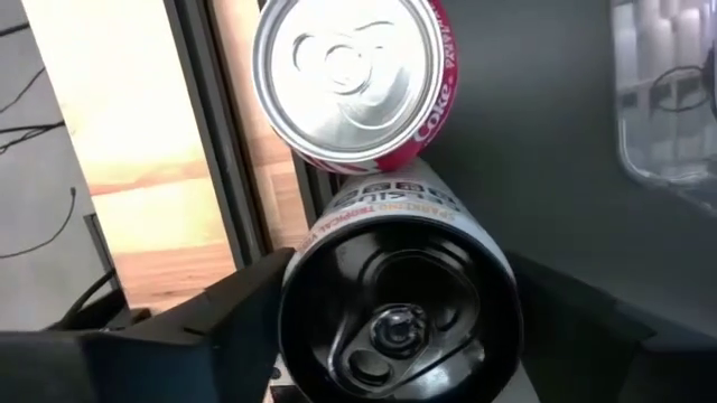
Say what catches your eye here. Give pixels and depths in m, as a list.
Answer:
- red can [353,83]: 0.098 m
- black-topped can [399,319]: 0.080 m

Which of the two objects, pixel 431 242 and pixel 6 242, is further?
pixel 6 242

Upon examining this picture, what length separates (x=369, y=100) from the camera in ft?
0.324

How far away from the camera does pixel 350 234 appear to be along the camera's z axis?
0.262ft

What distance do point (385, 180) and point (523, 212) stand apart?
154 millimetres

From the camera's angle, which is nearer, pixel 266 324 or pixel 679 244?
pixel 266 324

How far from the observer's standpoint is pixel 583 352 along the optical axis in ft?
0.227

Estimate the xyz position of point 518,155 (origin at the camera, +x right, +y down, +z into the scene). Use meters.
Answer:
(0.095, -0.030, 0.219)

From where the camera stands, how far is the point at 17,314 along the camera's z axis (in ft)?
3.995

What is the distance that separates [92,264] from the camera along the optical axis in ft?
3.686

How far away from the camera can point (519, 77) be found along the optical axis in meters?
0.209

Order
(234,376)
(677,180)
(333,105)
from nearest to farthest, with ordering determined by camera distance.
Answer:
(234,376) < (333,105) < (677,180)

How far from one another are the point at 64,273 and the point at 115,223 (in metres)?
1.189

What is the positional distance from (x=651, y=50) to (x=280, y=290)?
0.232 metres

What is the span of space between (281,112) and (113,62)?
204 mm

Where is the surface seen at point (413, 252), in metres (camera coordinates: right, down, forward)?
(0.011, 0.010, 0.080)

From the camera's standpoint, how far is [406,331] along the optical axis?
0.265 feet

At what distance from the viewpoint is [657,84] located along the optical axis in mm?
198
